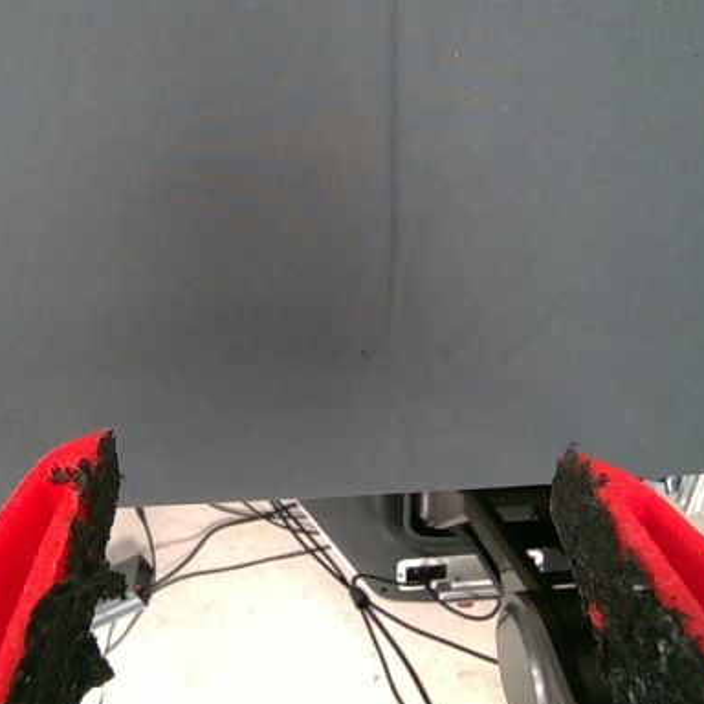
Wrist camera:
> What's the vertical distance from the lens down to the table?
The camera is at 23 centimeters.
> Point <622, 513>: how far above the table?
Its height is 17 centimeters.
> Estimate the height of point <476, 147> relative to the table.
Its height is 0 centimeters.
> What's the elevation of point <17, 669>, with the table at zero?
Its height is 19 centimeters.
